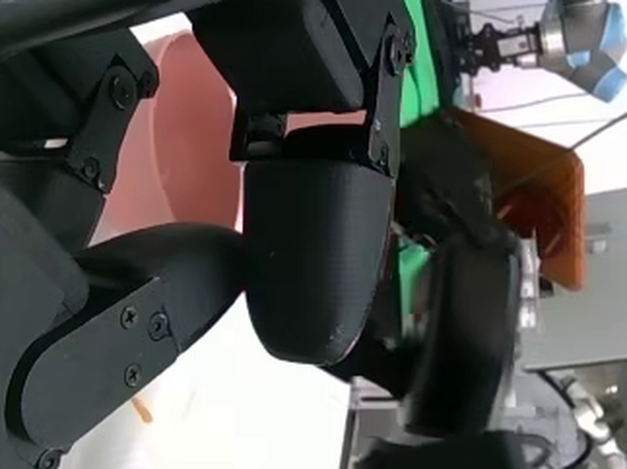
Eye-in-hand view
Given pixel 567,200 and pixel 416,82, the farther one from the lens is pixel 567,200.
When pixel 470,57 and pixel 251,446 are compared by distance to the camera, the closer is pixel 251,446.
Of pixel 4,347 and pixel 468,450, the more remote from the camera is pixel 468,450.
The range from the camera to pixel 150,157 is 13.9 inches.
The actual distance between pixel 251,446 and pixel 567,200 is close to 31.2 inches.
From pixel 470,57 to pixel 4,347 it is 57.0 inches.
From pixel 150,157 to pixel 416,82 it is 29.0 inches.
